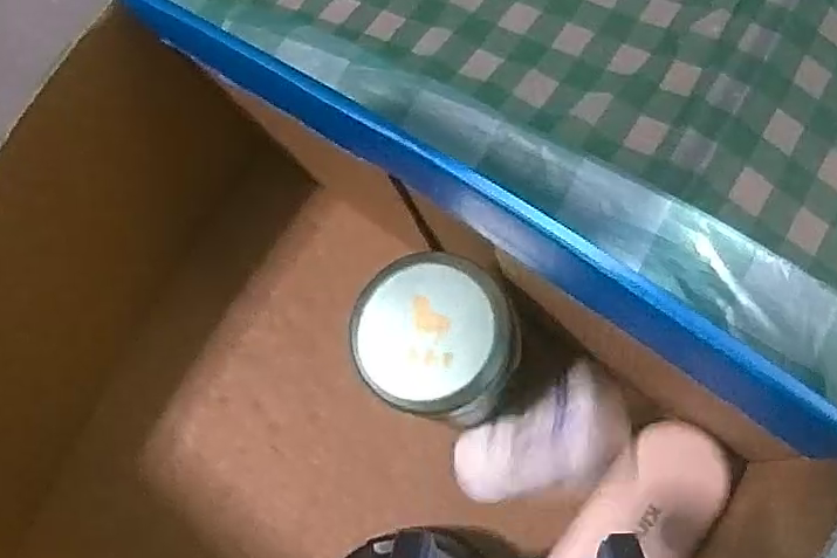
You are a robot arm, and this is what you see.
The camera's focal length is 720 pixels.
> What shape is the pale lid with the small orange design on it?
The pale lid is round.
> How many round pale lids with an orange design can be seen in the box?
Just one
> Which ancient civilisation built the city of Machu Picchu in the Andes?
Machu Picchu was built by the Inca.
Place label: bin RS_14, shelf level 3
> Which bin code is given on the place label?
The bin code is RS_14.
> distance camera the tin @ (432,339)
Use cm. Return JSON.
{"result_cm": 18.1}
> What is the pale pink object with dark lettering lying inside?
A cardboard box
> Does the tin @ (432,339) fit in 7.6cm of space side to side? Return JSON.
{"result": true}
